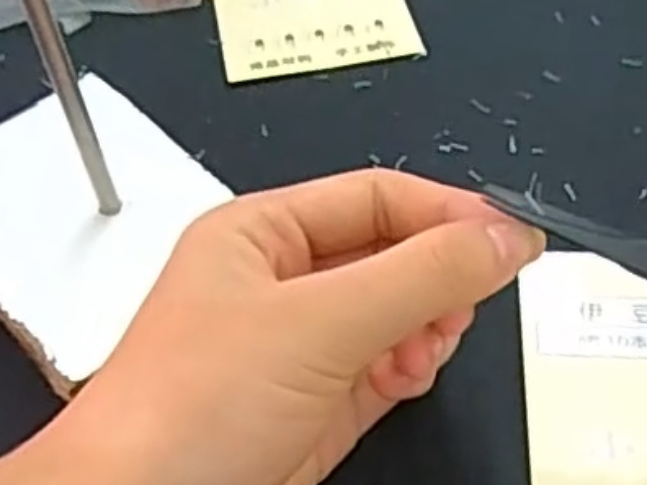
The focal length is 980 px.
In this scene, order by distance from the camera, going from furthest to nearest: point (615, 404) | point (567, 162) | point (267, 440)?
1. point (567, 162)
2. point (615, 404)
3. point (267, 440)

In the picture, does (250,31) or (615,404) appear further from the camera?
(250,31)

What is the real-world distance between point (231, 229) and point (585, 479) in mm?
101

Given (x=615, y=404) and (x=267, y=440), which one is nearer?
(x=267, y=440)

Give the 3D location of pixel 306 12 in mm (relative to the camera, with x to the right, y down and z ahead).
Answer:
(-6, -86, 363)

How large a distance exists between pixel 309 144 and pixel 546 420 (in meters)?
0.120

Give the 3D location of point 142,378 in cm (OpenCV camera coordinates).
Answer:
(-3.4, 2.5, 18.6)

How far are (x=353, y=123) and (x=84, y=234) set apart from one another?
0.316 ft

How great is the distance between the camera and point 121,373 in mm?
190

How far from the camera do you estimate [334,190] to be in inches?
9.19

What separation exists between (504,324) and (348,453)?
0.058 meters

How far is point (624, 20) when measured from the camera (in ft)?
1.146

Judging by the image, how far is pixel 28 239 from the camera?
10.87 inches

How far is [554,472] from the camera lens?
0.232 m

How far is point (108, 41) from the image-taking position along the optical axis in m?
0.361

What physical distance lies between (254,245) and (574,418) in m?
0.092

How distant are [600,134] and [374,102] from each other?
74 mm

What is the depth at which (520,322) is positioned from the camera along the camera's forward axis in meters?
0.265

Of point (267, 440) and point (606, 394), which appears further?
point (606, 394)

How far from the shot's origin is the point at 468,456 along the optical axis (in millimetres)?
238

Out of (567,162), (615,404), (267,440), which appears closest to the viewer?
(267,440)

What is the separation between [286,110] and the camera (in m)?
0.330

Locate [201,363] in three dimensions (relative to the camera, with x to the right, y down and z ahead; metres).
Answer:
(-0.023, 0.023, 0.186)
